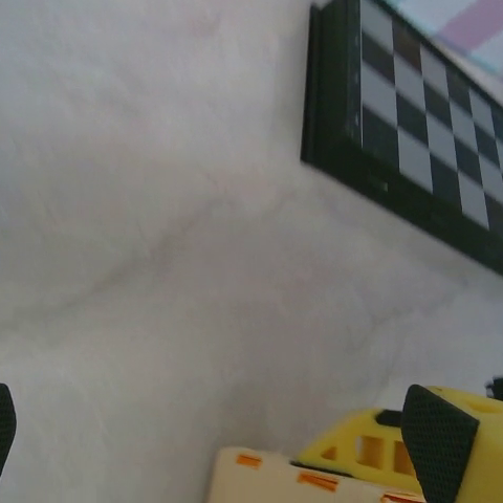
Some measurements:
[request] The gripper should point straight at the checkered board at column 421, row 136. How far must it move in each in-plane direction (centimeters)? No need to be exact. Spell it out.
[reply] Seventeen centimetres to the right, one centimetre up.
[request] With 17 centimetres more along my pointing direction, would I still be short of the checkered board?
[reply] Yes.
